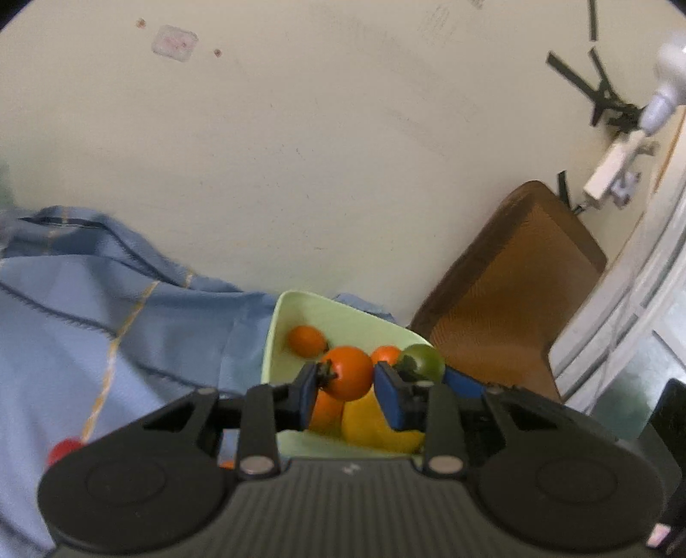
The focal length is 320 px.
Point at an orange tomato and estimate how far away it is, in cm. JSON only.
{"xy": [353, 367], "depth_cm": 15.1}
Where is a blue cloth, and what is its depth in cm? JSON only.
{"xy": [79, 250], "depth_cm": 21.0}
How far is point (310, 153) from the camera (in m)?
0.253
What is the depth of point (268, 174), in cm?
25.5
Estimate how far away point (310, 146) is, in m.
0.249
